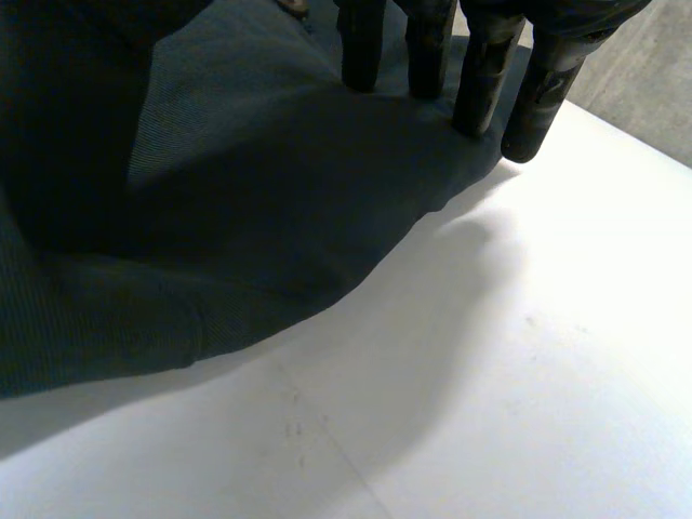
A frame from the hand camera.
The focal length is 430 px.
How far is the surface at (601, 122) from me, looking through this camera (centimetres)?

The surface at (601, 122) sits about 48.0 cm away.

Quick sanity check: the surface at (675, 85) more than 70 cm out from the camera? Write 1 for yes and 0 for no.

0

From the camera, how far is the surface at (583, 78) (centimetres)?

51.5 cm from the camera.

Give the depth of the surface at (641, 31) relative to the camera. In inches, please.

18.3 in.

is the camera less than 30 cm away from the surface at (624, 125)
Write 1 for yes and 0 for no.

0

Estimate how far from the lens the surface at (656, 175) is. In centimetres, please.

41.5 cm.

